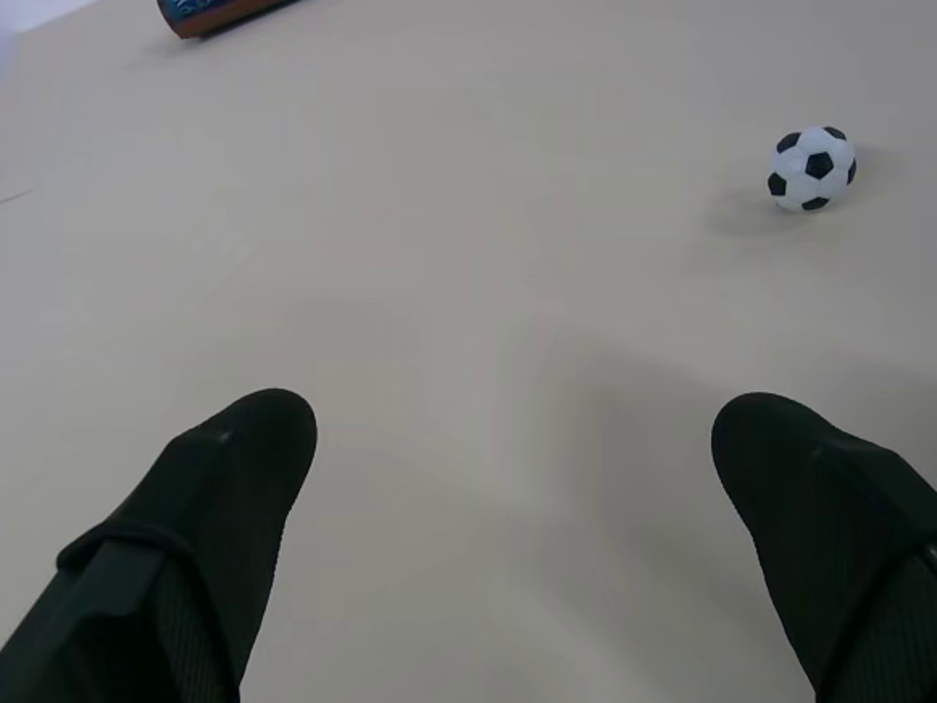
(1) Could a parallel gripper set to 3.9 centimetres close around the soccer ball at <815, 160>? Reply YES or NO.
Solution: YES.
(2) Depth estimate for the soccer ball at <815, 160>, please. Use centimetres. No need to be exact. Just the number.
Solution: 18
